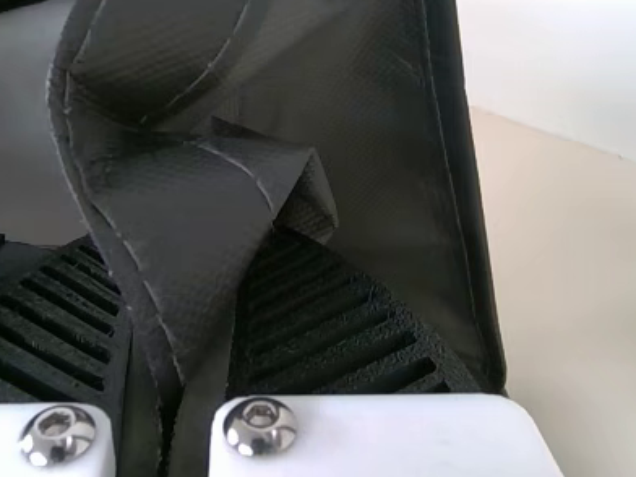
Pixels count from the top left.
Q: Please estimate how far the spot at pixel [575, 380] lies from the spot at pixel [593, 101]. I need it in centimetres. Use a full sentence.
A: The direct distance between the spot at pixel [575, 380] and the spot at pixel [593, 101] works out to 17.7 centimetres.
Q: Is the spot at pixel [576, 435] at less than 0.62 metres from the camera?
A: Yes.
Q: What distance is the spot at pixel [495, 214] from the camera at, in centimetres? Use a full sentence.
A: Looking through the camera, the spot at pixel [495, 214] is about 44.7 centimetres away.
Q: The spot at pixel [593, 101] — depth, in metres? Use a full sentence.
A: Relative to the camera, the spot at pixel [593, 101] sits at a depth of 0.422 metres.
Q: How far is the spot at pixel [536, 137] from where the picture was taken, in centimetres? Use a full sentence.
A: The spot at pixel [536, 137] sits 47.5 centimetres from the camera.
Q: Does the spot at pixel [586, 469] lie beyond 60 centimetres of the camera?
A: No.
